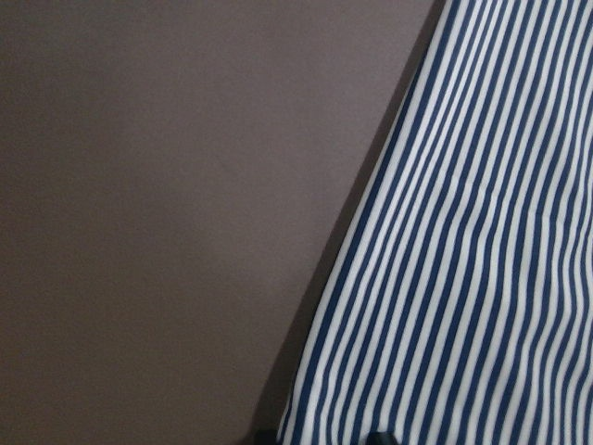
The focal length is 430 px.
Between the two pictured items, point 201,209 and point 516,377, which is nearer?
point 201,209

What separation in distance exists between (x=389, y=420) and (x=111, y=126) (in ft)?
0.470

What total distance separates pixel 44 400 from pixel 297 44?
0.494 ft

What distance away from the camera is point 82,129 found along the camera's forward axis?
14.2 cm

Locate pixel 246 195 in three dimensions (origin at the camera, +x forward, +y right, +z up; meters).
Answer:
(0.154, -0.018, 0.011)

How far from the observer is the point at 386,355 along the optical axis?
0.161m

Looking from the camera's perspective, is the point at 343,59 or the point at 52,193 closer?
the point at 52,193

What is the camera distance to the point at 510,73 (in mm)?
188

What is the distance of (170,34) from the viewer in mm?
151

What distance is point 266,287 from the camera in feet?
0.505

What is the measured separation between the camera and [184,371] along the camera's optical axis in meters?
0.146

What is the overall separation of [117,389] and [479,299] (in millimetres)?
137

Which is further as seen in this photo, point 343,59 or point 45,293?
point 343,59

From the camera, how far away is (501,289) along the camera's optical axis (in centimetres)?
17.4

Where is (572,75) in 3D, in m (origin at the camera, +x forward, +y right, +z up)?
(0.196, 0.126, 0.068)

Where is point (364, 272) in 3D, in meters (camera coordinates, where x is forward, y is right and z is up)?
(0.161, 0.025, -0.018)

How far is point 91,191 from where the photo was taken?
14.2 cm

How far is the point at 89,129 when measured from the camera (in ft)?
0.468

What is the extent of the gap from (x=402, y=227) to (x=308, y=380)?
0.067 m

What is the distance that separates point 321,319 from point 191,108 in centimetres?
8.8

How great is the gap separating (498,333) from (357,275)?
0.209 feet
